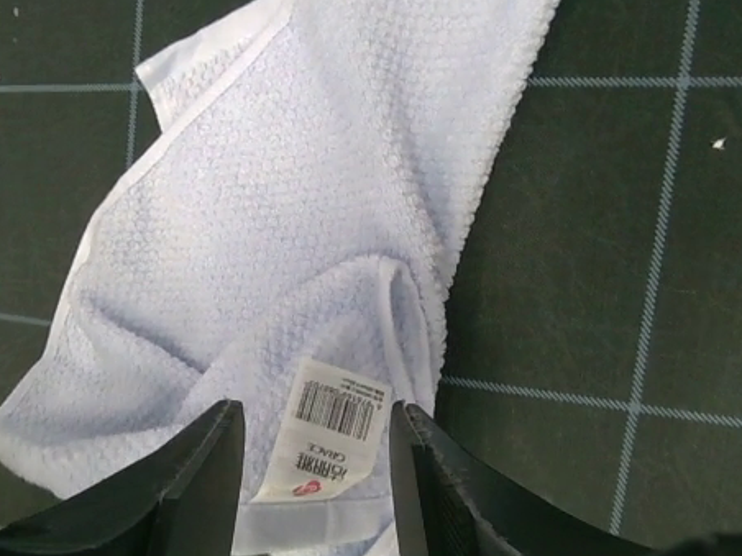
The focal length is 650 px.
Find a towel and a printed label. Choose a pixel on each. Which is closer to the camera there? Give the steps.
Towel: pixel (288, 230), depth ≈ 24.8 cm
Printed label: pixel (335, 415), depth ≈ 20.2 cm
Compare the depths: 20.2 < 24.8
Closer to the camera: printed label
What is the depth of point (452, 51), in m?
0.22
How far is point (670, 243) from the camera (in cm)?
21.2
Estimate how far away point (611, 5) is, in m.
0.21
